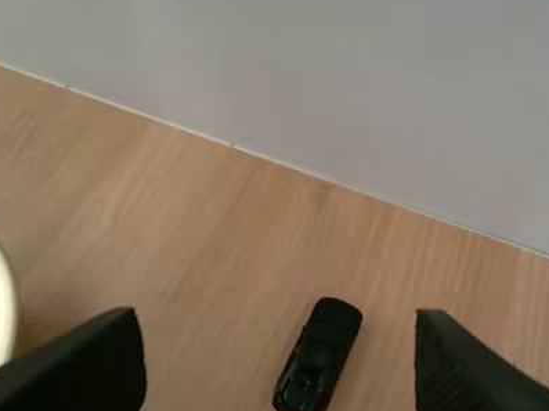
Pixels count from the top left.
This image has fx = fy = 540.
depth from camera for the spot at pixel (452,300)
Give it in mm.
304 mm, roughly.

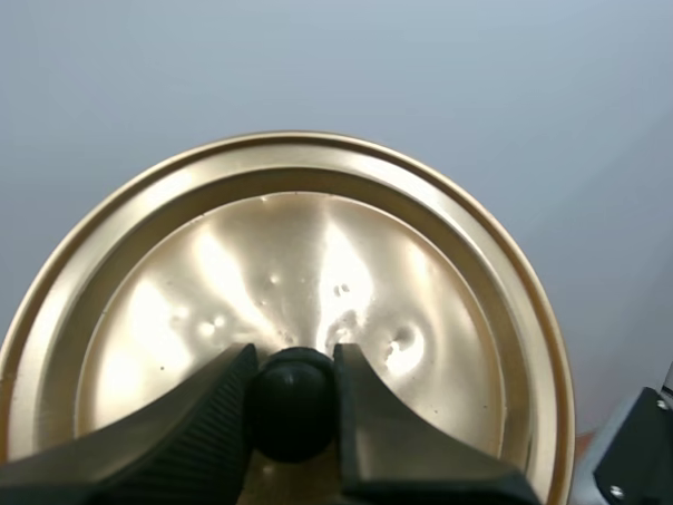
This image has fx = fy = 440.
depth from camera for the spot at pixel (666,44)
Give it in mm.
449 mm, roughly.

